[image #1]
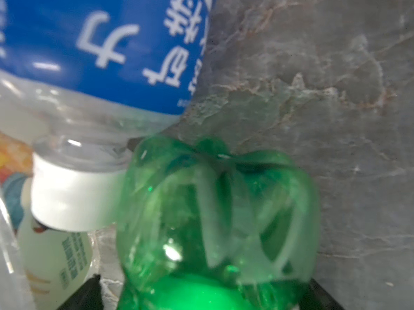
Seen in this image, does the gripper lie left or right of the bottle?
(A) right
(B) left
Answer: (A)
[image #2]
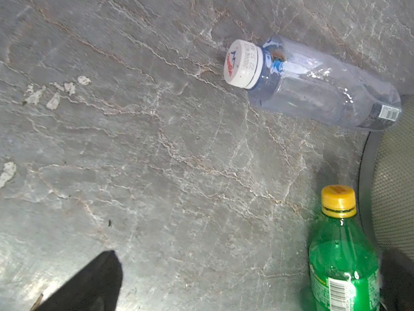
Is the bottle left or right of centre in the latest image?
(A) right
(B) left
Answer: (A)
